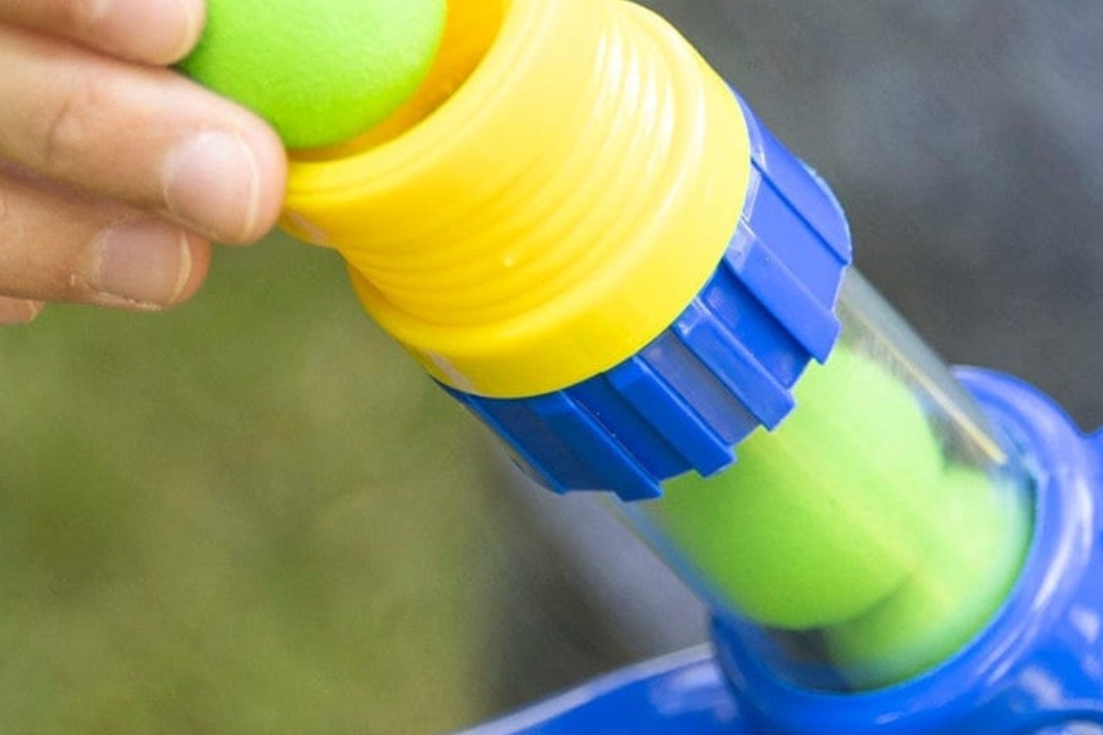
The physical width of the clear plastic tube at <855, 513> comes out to 4.3cm.
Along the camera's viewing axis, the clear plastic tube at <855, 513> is 73.1cm out.
